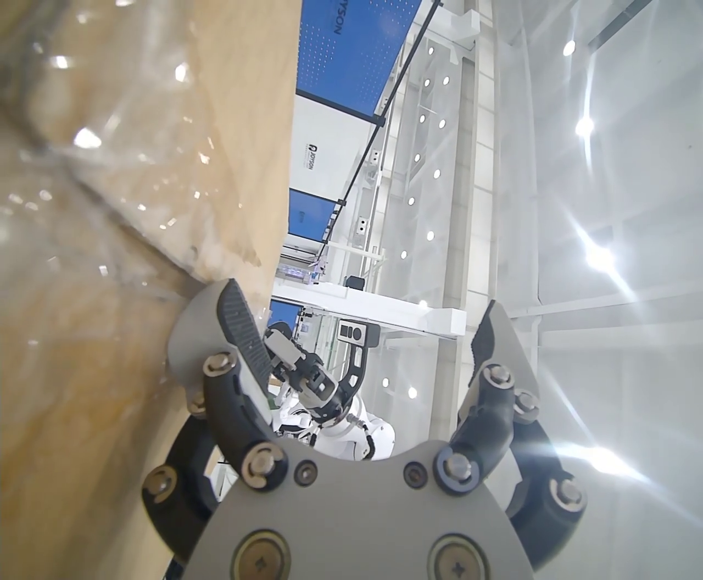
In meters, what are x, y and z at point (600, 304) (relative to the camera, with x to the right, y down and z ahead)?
(3.242, 0.191, 3.380)

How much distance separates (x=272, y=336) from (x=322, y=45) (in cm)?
216.6

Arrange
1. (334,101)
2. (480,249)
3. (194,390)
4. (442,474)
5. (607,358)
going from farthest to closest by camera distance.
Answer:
(480,249)
(607,358)
(334,101)
(194,390)
(442,474)

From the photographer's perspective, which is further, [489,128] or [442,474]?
[489,128]

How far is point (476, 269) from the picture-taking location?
5117mm

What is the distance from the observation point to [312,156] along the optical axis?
8.646 feet

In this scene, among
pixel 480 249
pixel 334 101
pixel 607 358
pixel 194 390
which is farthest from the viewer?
pixel 480 249

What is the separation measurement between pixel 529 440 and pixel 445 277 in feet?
18.671

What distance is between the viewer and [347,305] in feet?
17.296

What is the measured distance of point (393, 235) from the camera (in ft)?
20.568

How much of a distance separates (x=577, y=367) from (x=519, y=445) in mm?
4781

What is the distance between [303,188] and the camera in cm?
313.3

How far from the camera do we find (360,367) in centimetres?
39.4

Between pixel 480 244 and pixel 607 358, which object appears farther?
pixel 480 244

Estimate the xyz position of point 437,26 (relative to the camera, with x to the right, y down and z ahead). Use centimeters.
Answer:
(172.5, -583.7, 543.9)

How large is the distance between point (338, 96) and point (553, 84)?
15.487 ft

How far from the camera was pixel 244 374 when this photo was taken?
3.18 inches

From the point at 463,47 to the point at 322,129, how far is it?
20.009 ft

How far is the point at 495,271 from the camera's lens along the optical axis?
5.151 m

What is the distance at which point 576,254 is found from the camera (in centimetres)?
380.8

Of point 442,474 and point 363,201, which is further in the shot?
point 363,201

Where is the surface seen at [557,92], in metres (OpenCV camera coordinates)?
(3.405, -3.394, 4.185)

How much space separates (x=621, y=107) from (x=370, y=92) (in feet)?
12.732
